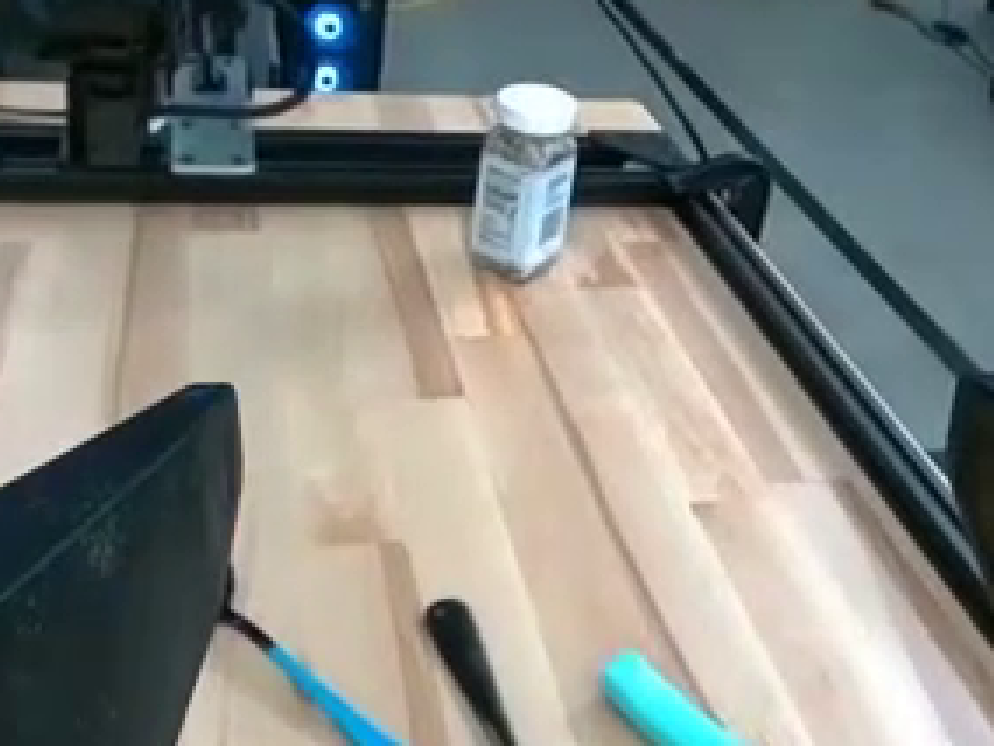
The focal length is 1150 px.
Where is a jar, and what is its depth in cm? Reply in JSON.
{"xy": [526, 183], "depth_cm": 64.2}
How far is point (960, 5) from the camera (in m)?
4.636
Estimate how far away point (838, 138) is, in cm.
331.9
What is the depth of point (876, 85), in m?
3.770
